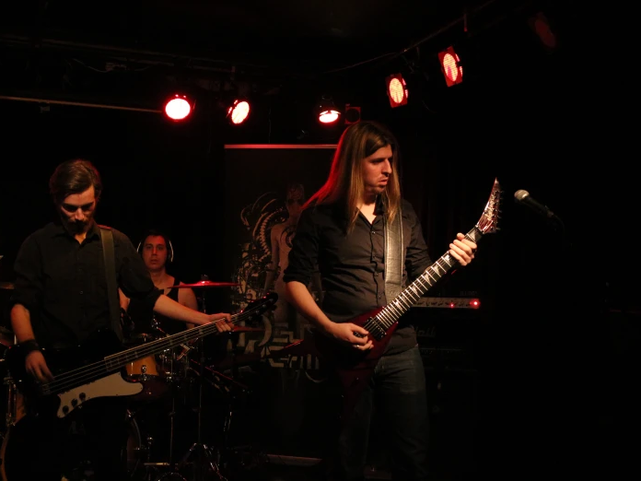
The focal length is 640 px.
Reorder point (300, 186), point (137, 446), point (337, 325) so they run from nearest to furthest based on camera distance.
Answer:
1. point (337, 325)
2. point (137, 446)
3. point (300, 186)

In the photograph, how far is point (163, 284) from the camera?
643 centimetres

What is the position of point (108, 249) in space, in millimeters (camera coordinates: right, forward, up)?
(-1216, 3668, -50)

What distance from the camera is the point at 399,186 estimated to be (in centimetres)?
334

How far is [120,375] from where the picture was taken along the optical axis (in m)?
3.48

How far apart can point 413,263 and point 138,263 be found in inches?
64.7

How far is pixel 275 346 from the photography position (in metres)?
6.28

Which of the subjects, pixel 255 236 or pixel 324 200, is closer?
pixel 324 200

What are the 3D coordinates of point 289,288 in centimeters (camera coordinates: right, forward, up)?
(-16, 323, -24)

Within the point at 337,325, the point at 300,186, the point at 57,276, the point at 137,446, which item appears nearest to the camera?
the point at 337,325

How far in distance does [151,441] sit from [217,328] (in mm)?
2134

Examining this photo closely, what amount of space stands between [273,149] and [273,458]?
2.98m

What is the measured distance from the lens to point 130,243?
3.84 m

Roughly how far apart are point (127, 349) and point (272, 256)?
289 centimetres

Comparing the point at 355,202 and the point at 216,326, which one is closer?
the point at 355,202

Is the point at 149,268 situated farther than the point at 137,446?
Yes

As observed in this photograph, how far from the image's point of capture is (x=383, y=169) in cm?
318

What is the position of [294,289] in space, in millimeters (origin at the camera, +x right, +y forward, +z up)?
(-131, 3202, -247)

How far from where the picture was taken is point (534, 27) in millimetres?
4110

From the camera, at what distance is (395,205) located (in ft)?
10.7

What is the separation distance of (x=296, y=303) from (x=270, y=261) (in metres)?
3.22

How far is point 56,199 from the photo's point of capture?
360 centimetres

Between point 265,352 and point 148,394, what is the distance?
5.30 ft
